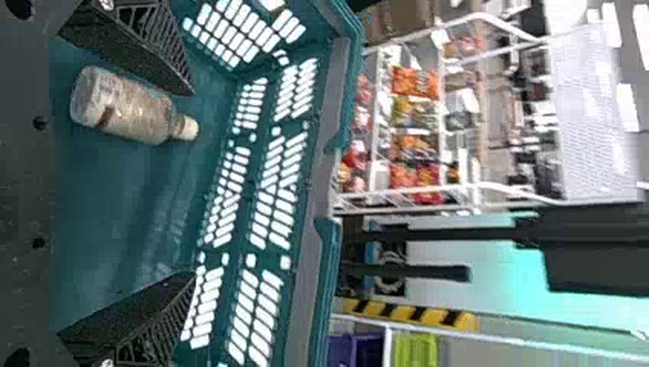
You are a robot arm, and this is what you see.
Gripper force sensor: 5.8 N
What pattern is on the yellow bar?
The yellow bar has black stripes on it.

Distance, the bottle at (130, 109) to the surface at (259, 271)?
~23.4cm

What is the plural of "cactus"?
Cacti or cactuses

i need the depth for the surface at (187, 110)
~48.9cm

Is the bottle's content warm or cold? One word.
Unknown

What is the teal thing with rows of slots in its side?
It is a plastic crate.

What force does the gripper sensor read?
5.8 N

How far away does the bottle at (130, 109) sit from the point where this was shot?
~37.2cm

